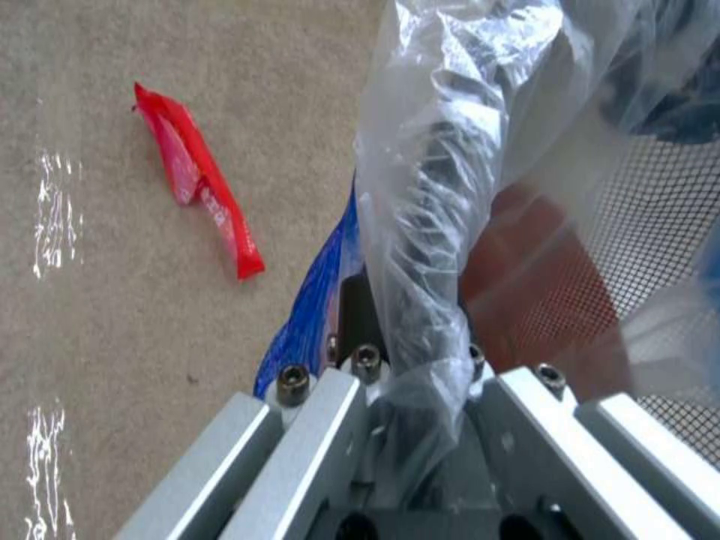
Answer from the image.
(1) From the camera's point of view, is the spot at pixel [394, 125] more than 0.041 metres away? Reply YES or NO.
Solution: YES.
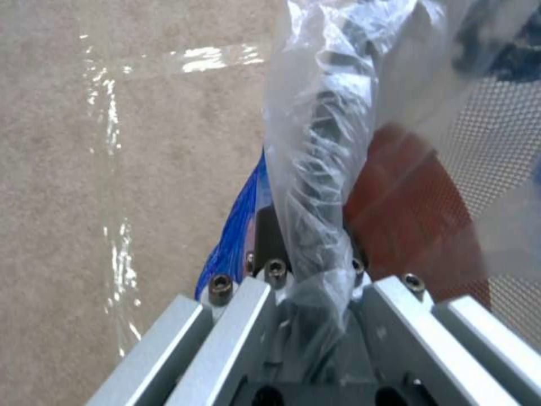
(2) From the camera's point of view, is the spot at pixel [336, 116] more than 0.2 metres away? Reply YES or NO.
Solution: NO.
